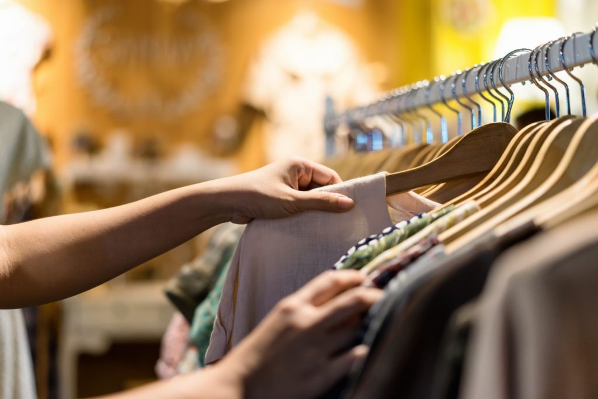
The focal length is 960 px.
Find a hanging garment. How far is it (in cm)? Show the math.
Pixel: (292, 257)
Opposite edges: (205, 354), (385, 174)
Span in pixels = sqrt((385 - 205)**2 + (354 - 174)**2) = 255 px
Real span ~ 29.7 cm
Depth = focal length * real span / span in pixels = 960 * 29.7 / 255 = 111.8 cm
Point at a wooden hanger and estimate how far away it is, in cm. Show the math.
Pixel: (523, 185)
Opposite edges: (458, 245), (581, 118)
Span in pixels = sqrt((581 - 458)**2 + (245 - 118)**2) = 177 px
Real span ~ 19.1 cm
Depth = focal length * real span / span in pixels = 960 * 19.1 / 177 = 103.6 cm
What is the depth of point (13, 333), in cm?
151.5
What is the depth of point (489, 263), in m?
0.857
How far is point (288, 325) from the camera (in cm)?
86.8
